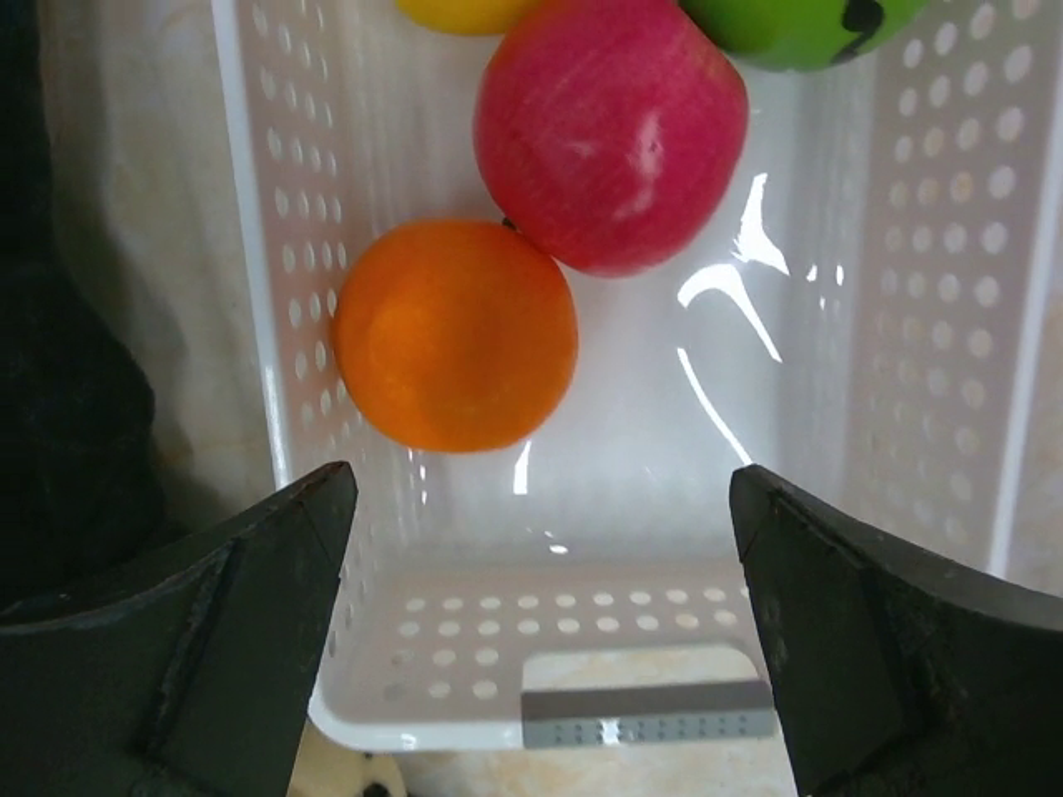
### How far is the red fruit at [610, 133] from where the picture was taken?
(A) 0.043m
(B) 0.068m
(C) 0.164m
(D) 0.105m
(C) 0.164m

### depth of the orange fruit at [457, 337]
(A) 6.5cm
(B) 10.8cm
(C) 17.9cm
(C) 17.9cm

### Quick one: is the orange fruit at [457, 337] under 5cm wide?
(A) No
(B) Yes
(A) No

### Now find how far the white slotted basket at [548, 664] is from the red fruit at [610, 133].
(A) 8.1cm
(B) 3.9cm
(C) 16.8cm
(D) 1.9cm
(C) 16.8cm

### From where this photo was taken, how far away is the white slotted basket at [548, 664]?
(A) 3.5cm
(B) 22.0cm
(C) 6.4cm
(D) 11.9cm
(B) 22.0cm

